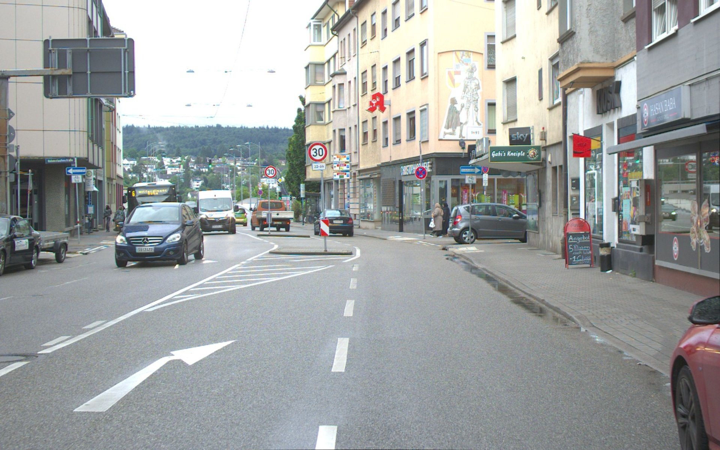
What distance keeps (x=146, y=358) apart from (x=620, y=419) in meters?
5.16

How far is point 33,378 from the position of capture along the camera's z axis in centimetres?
1118

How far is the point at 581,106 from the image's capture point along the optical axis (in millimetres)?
33325

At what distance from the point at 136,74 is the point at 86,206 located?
80.7ft

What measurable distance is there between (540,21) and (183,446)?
111 ft

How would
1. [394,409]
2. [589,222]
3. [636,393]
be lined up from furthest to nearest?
[589,222], [636,393], [394,409]

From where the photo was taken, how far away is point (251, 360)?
41.0 feet

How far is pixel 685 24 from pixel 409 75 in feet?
163

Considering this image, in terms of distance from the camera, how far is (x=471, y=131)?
60094 mm

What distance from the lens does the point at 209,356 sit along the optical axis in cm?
1307

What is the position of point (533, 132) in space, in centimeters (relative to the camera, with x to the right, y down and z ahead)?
(530, -263, 3884)

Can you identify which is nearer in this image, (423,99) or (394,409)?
(394,409)

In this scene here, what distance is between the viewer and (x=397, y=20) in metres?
74.5

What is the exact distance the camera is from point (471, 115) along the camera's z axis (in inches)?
2365

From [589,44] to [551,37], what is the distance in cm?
1193

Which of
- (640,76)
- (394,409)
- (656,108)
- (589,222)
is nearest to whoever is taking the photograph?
(394,409)

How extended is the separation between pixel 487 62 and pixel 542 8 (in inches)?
781

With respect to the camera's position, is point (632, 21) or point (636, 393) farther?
point (632, 21)

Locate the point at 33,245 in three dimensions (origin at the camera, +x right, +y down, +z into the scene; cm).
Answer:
(-806, 62, 3199)

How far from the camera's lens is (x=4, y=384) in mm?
10738

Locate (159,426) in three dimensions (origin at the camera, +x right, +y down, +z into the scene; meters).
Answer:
(-1.37, 1.41, 8.88)

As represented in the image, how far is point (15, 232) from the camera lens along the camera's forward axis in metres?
32.2
